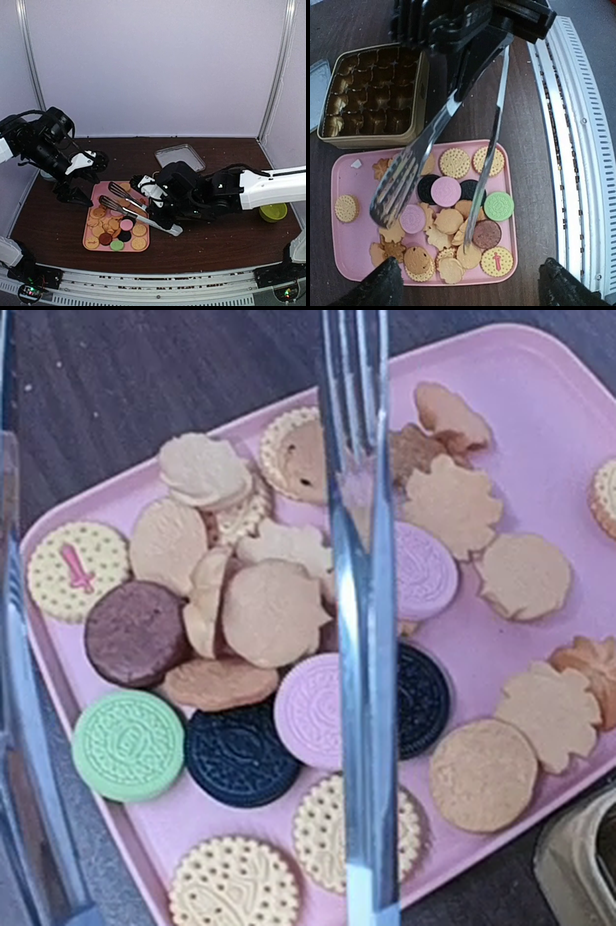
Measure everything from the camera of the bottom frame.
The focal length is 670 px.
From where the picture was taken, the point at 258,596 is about 24.9 centimetres away.
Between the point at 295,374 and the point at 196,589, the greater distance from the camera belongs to the point at 295,374.
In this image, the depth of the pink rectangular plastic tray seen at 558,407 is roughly 32.1 centimetres.
